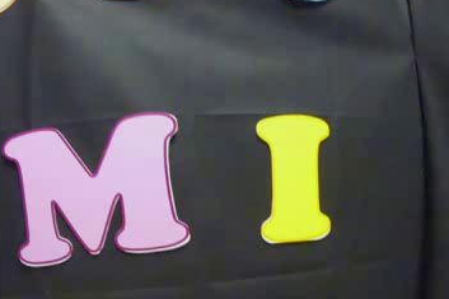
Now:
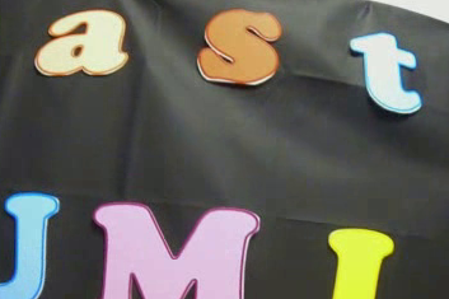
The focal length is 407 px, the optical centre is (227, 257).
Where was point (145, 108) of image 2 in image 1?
[40, 36]
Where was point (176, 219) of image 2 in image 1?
[88, 136]
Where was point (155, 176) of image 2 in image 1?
[60, 98]
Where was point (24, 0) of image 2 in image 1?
out of view
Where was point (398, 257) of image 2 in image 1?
[337, 139]
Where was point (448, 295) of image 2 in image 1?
[398, 179]
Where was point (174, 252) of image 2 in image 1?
[92, 170]
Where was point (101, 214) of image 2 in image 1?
[10, 147]
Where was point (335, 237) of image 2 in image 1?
[263, 126]
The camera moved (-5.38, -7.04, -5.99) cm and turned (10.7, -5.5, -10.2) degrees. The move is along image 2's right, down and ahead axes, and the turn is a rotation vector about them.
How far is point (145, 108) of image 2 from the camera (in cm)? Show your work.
Match in image 1: (40, 36)
Lens distortion: too large to triangulate
Depth ~ 87.1 cm
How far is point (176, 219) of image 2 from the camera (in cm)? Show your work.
Match in image 1: (88, 136)
Lens distortion: too large to triangulate
Depth ~ 86.1 cm
